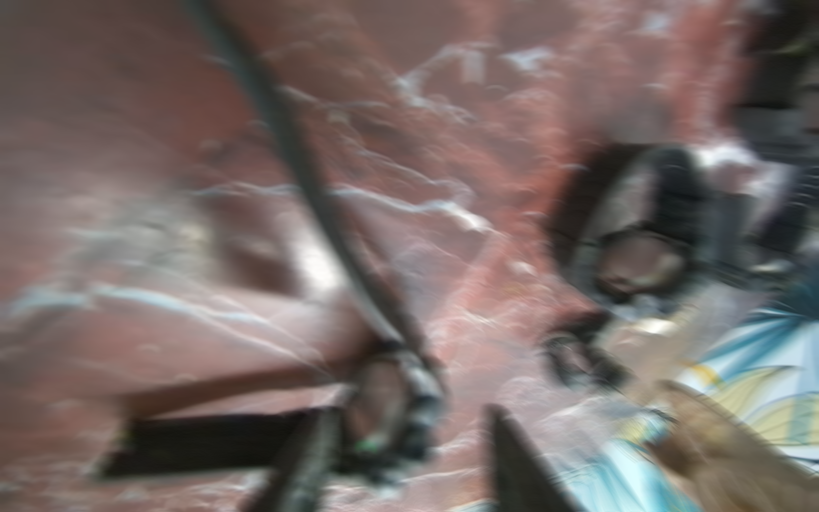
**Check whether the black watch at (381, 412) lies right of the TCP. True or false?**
False

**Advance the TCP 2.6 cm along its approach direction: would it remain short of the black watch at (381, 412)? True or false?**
False

